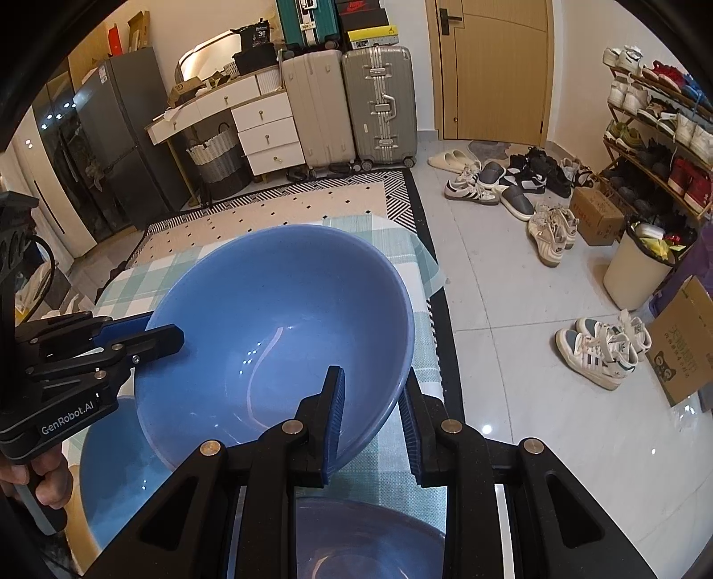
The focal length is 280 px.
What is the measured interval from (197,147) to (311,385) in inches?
85.53

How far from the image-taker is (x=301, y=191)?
1.680m

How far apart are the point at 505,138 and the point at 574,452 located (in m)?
2.516

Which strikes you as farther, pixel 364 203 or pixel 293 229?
pixel 364 203

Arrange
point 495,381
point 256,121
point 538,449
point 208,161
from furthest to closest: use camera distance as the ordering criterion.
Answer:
point 208,161 → point 256,121 → point 495,381 → point 538,449

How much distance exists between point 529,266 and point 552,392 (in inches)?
22.68

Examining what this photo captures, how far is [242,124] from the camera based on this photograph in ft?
4.639

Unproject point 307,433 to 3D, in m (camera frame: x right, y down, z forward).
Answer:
(-0.019, 0.039, 0.077)

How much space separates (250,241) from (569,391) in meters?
0.972

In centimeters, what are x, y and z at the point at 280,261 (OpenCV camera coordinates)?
(-6.7, -3.5, 19.9)

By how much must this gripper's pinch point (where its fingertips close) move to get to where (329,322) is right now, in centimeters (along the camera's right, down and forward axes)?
(-3.0, -2.6, 7.1)

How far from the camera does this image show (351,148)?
1618 mm

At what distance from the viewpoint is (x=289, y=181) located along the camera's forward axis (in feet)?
5.938

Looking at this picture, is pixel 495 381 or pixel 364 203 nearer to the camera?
pixel 495 381

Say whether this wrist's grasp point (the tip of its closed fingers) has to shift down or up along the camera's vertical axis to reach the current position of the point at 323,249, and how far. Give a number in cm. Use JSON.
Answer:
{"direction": "up", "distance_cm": 7.8}

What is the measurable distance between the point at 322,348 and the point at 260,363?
0.172 feet

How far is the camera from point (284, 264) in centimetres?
20.0

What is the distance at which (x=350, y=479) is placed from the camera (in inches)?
8.54

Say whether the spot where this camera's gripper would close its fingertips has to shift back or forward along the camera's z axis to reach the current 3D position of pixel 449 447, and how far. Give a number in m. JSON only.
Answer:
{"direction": "back", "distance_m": 0.058}

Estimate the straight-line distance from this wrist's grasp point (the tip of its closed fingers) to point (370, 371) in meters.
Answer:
0.031

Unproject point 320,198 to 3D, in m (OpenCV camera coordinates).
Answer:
(-0.300, -0.673, 1.571)

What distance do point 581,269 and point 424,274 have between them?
1.077 m

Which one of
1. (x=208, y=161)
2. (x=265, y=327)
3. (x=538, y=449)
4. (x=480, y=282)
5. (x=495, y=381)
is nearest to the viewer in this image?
(x=538, y=449)

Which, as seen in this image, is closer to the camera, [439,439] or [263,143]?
[439,439]

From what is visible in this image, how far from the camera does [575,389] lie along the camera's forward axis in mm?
696

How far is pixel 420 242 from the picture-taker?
44.8cm

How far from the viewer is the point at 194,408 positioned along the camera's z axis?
15.0cm
